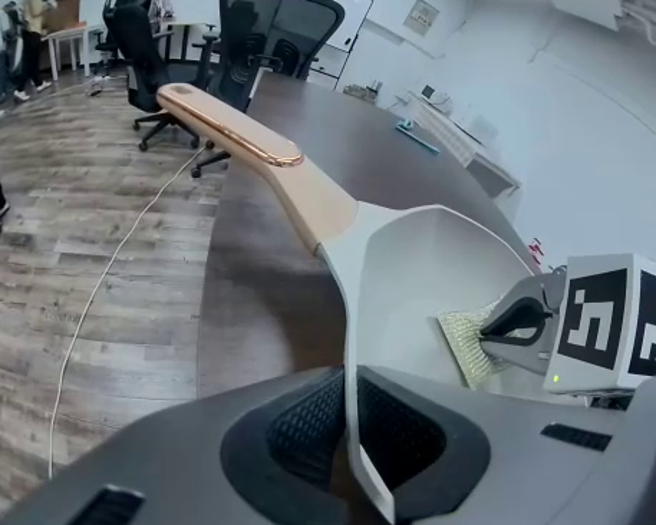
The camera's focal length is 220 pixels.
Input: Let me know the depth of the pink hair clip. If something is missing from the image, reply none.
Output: none
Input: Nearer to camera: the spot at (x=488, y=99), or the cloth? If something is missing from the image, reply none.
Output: The cloth is in front.
